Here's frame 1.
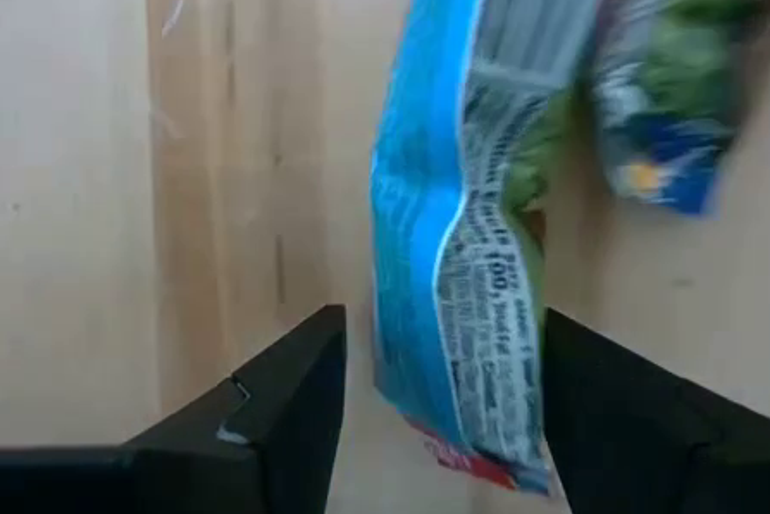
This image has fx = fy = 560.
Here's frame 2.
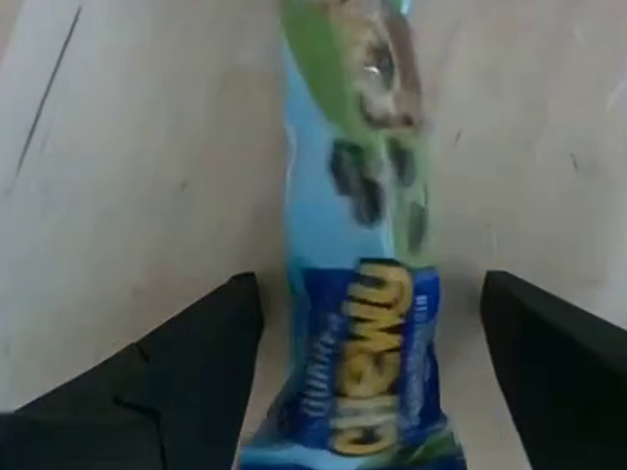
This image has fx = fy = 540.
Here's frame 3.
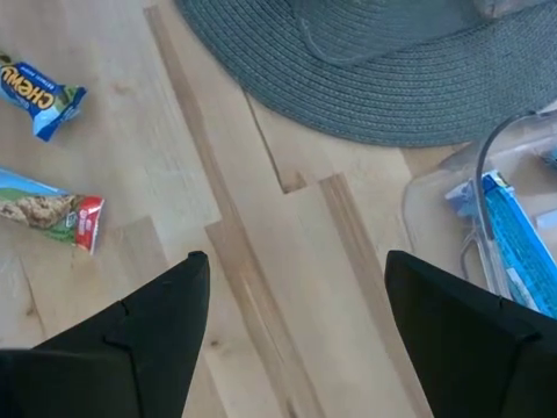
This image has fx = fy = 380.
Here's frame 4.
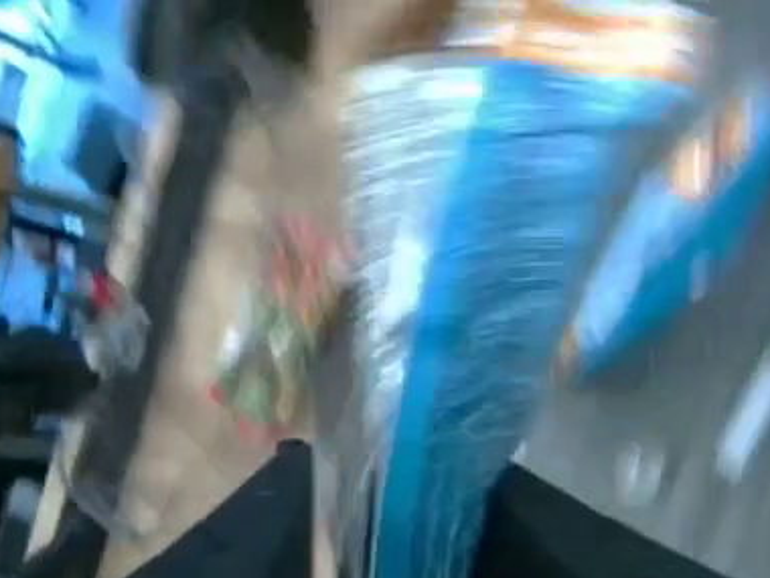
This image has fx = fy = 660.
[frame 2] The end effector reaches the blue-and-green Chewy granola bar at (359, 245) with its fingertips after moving 0.2 in left, 0.8 in up and 0.7 in back.
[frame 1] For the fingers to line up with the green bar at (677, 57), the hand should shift 1.7 in right.
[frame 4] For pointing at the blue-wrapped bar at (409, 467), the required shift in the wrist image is up.
